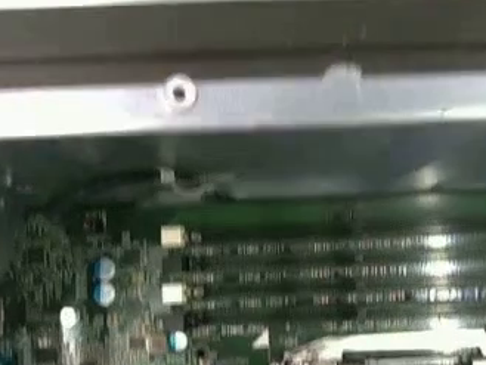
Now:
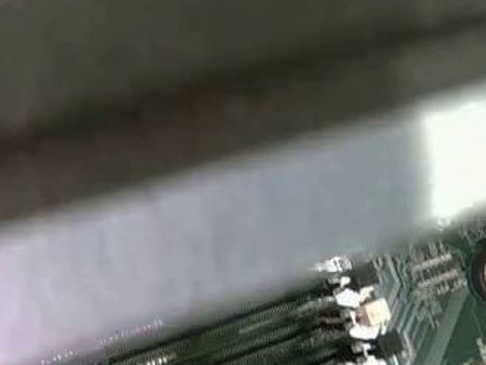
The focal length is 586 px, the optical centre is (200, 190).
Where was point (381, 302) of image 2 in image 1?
out of view
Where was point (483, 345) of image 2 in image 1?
out of view
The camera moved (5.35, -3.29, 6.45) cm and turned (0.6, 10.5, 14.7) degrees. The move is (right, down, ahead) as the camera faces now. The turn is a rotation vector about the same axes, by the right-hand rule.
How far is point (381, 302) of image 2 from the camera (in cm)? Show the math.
Match in image 1: out of view, so can't triangulate
Depth by eye ≈ 16.9 cm
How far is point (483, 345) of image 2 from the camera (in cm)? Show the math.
Match in image 1: out of view, so can't triangulate
Depth by eye ≈ 19.0 cm
